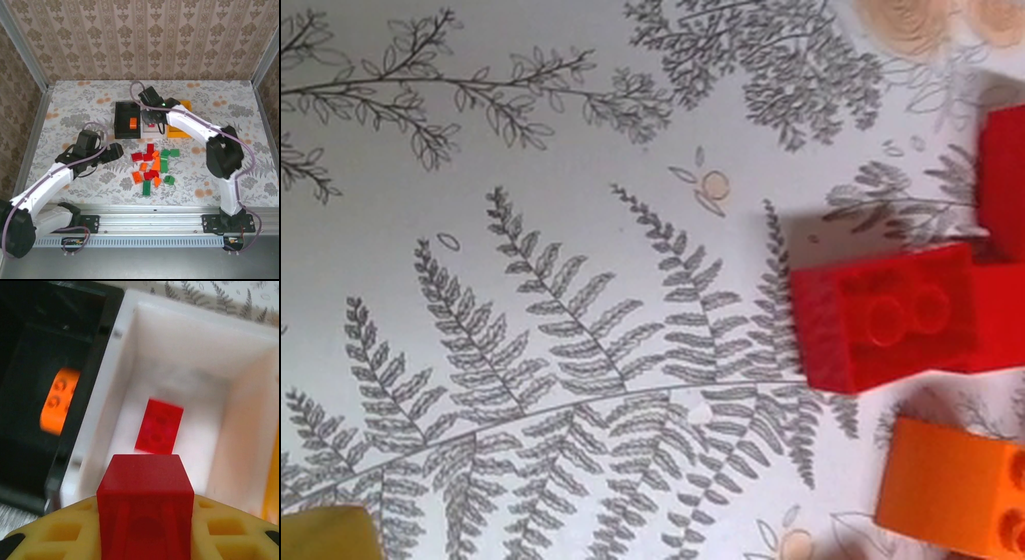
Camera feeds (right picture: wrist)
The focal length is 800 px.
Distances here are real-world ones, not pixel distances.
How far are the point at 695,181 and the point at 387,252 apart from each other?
0.247ft

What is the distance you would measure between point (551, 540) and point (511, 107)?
0.324 feet

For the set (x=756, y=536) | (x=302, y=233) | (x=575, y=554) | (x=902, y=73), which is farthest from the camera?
(x=902, y=73)

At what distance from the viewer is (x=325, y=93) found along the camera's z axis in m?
0.169

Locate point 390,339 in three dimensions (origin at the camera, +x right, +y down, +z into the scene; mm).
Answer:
(-54, 12, 174)

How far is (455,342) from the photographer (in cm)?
18.0

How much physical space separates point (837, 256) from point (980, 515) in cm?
8.0

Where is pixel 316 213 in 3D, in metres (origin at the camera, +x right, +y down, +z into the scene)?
(-0.068, -0.014, 0.168)

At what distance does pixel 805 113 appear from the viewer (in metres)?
0.218

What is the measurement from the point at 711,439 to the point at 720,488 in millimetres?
13

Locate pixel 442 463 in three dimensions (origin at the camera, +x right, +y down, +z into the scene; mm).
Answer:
(-45, 39, 178)

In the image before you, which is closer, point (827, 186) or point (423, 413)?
point (423, 413)

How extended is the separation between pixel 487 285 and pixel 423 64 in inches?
1.95

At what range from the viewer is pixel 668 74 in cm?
20.1

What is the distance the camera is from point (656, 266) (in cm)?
19.9

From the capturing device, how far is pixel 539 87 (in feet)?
0.613

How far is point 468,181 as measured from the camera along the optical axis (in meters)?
0.181

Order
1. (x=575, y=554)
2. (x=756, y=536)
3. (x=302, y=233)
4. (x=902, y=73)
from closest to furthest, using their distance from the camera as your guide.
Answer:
(x=302, y=233) → (x=575, y=554) → (x=756, y=536) → (x=902, y=73)

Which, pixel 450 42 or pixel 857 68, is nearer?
pixel 450 42

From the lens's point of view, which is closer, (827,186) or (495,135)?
(495,135)

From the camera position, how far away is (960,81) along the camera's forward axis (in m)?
0.243

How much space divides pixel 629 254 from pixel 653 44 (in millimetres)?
53

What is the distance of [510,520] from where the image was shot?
0.605 ft
